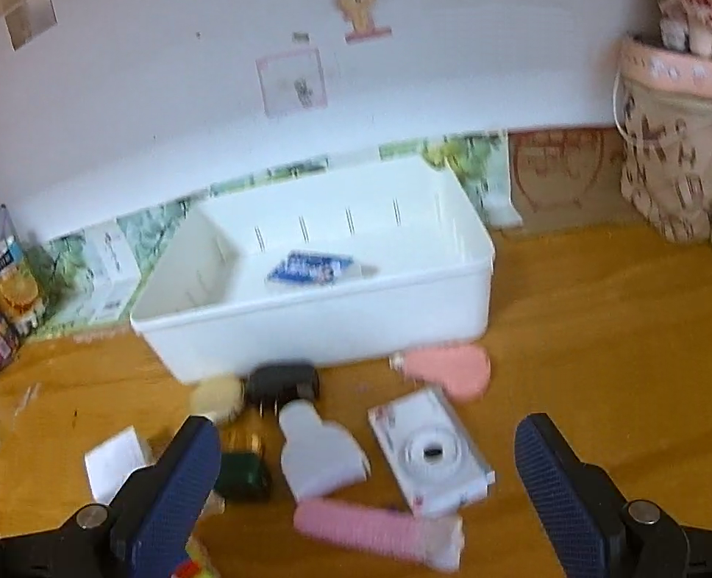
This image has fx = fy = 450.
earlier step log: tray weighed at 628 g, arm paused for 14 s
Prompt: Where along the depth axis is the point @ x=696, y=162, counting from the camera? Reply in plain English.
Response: It's about 371 mm away.

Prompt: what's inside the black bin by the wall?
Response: the bin is white, not black; it holds a small blue and white packet

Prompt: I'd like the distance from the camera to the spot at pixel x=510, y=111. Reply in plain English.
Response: Somewhere near 493 mm.

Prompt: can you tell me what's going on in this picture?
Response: a gripper is over a wooden table with a white plastic bin holding a small packet, and various small items like a pink tube and a white box lie in front of it.

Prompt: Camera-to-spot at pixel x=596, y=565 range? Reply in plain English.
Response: Somewhere near 60 mm.

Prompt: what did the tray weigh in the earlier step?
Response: 628 g

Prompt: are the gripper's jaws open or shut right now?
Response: they're open

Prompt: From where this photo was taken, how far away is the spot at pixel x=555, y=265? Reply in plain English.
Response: 447 mm, roughly.

